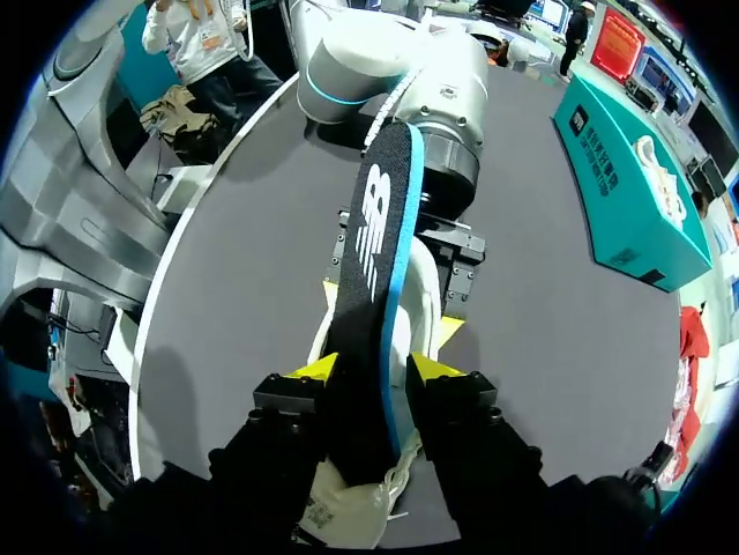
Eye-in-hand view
Q: the depth at point column 479, row 317, in cm?
A: Roughly 23.4cm.
Q: Tell me the distance from the viewpoint to point column 413, row 87. Measure in cm.
A: Approximately 19.3cm.
Q: Not the pixel distance, the real one: how far is point column 539, row 219 from point column 479, row 317, in cm?
A: They're about 16.9cm apart.
Q: Measure how far point column 217, row 187 and point column 504, row 134 are from each other. Measure in cm.
A: It comes to 50.0cm.
Q: Estimate depth: point column 233, row 245. Measure in cm.
A: About 28.8cm from the camera.
Q: How much extra distance from the camera does point column 217, row 187 have compared with point column 539, row 219, in cm?
A: by 6.4cm
Q: Say whether point column 432, row 276 is located less than 8cm from the camera that shot this.
A: No
Q: What's the distance from my viewpoint to point column 504, row 134, in cm?
A: Roughly 33.9cm.
